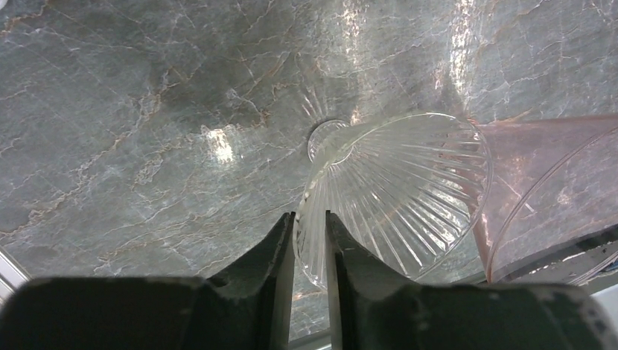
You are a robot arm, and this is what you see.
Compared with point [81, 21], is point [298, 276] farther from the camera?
Yes.

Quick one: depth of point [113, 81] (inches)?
6.0 inches.

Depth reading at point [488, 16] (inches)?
7.4 inches.

